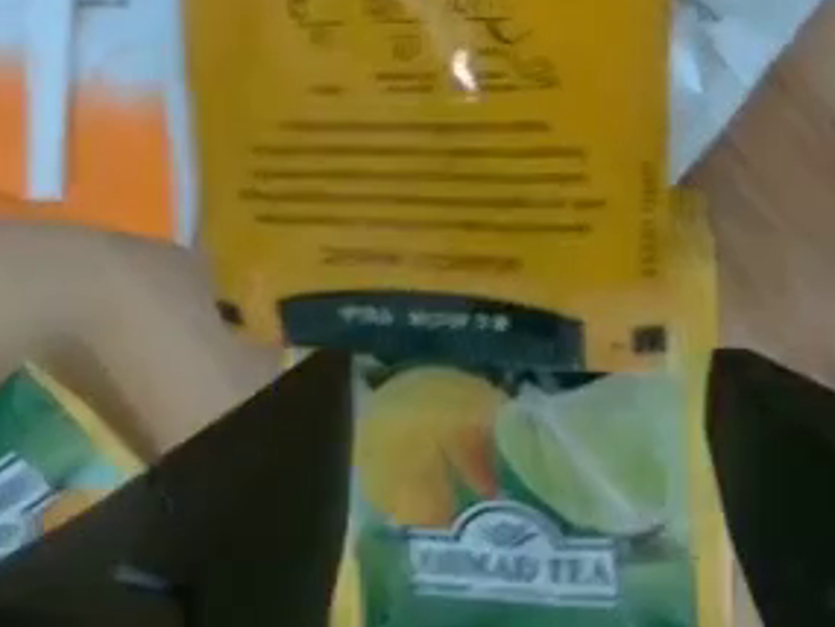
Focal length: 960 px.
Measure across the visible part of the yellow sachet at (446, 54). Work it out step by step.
True span: about 6.3 cm
Edges: (188, 54), (663, 54)
Span in pixels = 663 - 188 = 475 px
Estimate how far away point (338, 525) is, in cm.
9.5
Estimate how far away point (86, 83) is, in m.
0.14
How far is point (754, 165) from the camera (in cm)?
12.4
